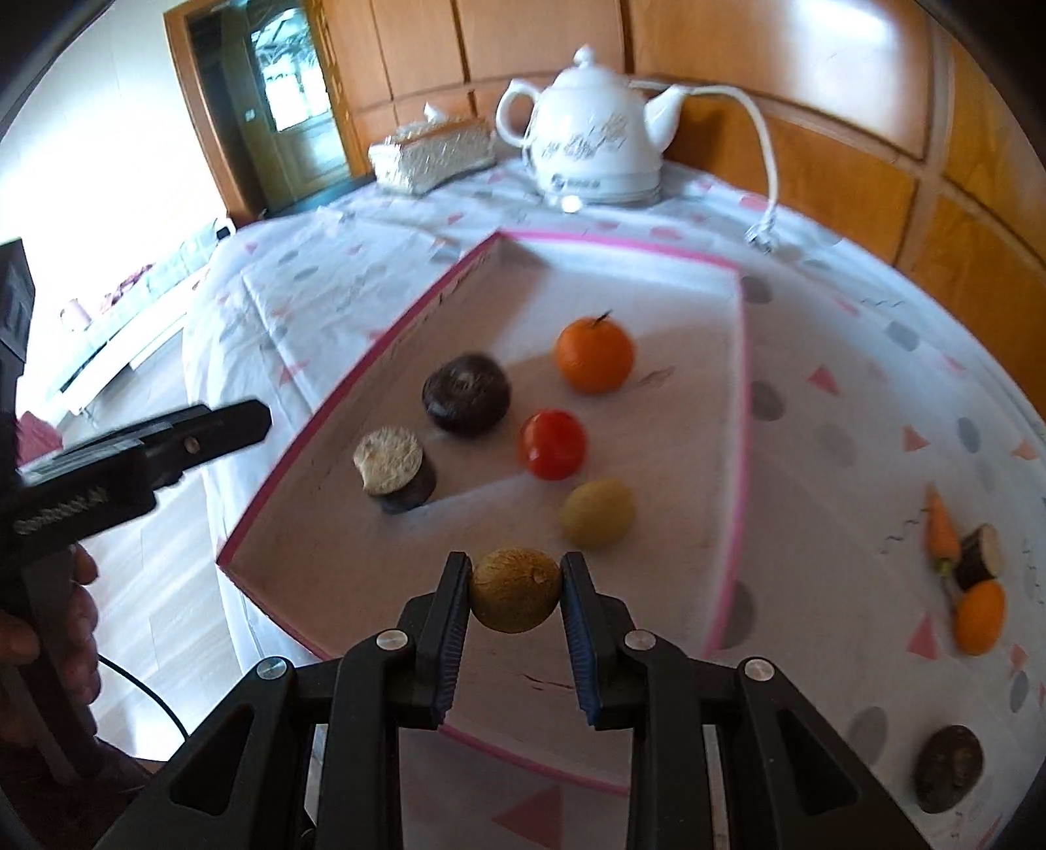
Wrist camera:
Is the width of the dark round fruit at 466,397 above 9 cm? No.
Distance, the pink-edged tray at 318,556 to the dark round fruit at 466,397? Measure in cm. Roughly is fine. About 10 cm.
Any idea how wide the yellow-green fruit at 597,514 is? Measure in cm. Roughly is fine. About 3 cm.
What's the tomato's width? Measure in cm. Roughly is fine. About 3 cm.
